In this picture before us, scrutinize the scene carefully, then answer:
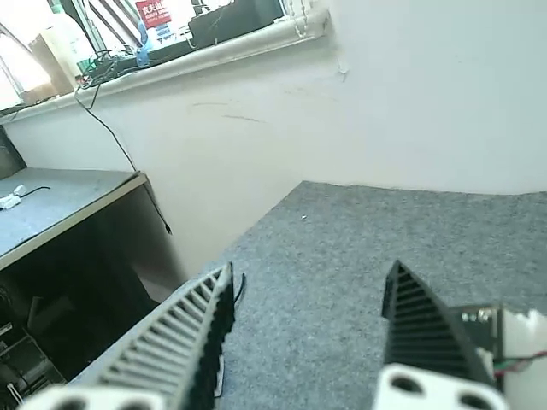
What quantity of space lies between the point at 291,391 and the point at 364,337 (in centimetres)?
8.4

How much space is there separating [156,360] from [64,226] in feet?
3.24

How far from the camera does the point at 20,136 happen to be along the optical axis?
158.8 centimetres

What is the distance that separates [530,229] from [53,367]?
147.4cm

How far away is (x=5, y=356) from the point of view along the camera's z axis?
1.27 m

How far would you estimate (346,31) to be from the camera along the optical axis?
0.52 meters

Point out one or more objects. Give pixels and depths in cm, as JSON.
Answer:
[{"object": "wall", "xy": [409, 102], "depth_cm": 50.9}]

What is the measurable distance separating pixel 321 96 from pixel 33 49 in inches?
44.30

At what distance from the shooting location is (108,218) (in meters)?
1.48

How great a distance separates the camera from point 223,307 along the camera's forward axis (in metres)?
0.11

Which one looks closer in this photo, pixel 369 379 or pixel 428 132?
pixel 369 379

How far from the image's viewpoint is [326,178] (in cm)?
66.6

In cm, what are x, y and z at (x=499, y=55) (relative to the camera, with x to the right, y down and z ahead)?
(24.8, -16.2, 41.9)

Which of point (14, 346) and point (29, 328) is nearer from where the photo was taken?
point (14, 346)

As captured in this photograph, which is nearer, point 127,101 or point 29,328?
point 127,101

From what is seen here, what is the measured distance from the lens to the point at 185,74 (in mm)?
760

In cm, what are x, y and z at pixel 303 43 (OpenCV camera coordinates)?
(4.7, -23.6, 56.5)

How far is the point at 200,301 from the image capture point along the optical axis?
10.5cm
